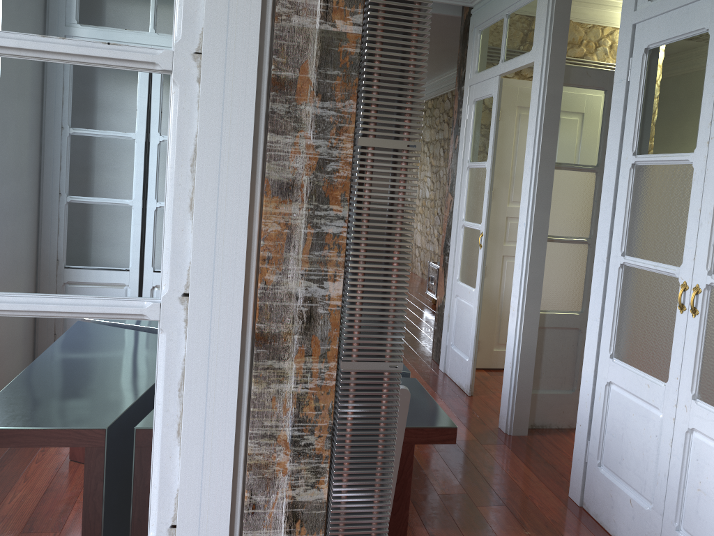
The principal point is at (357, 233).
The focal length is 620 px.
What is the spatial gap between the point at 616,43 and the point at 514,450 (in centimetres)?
330

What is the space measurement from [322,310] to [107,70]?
21.7 inches

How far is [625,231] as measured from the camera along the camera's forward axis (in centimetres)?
266

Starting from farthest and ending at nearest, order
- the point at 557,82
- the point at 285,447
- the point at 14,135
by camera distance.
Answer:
the point at 557,82, the point at 285,447, the point at 14,135

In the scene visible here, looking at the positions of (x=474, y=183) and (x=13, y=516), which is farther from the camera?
(x=474, y=183)

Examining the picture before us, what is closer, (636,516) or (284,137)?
(284,137)

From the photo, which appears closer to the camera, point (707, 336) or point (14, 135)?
point (14, 135)

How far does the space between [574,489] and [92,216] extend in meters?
2.66

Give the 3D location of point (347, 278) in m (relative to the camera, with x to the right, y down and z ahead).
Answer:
(-0.02, 0.08, 1.12)

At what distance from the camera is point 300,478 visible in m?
1.13

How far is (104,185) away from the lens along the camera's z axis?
1.06 meters

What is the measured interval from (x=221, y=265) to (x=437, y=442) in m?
1.19

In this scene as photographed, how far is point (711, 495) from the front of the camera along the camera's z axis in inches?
83.4

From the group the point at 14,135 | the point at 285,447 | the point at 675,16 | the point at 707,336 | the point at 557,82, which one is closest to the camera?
the point at 14,135

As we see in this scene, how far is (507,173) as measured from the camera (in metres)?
4.80

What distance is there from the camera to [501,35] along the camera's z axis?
411 centimetres

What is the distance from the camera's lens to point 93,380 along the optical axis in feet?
3.56

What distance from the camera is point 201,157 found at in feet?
3.47

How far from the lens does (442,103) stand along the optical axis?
9.10 m

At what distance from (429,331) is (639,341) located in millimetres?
3593

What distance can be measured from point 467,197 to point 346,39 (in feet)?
11.7

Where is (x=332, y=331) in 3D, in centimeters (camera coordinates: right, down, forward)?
(-4, 18, 112)

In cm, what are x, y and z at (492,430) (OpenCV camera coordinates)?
(81, 118, 368)
